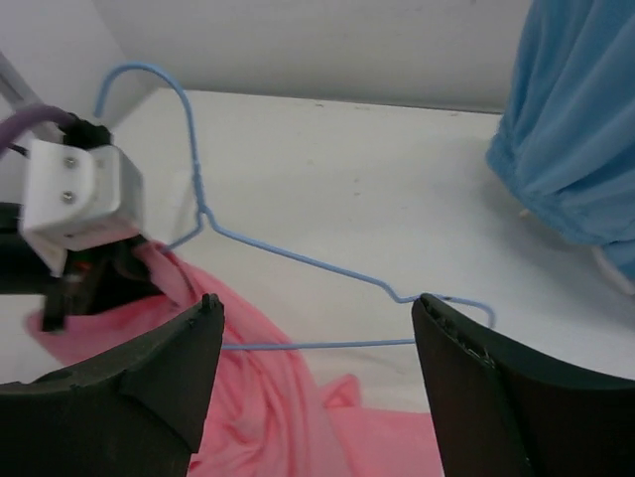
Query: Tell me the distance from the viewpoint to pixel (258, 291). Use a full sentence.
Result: From where the picture was taken, pixel (258, 291) is about 46.7 centimetres away.
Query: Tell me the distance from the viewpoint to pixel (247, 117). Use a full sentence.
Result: From where the picture was taken, pixel (247, 117) is about 70.2 centimetres away.
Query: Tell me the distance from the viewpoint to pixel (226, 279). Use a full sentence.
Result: From where the picture was taken, pixel (226, 279) is about 48.7 centimetres away.
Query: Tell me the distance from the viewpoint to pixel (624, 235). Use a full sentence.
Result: From where the picture was taken, pixel (624, 235) is about 31.1 centimetres away.
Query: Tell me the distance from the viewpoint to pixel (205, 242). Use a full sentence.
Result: From where the picture was taken, pixel (205, 242) is about 53.2 centimetres away.
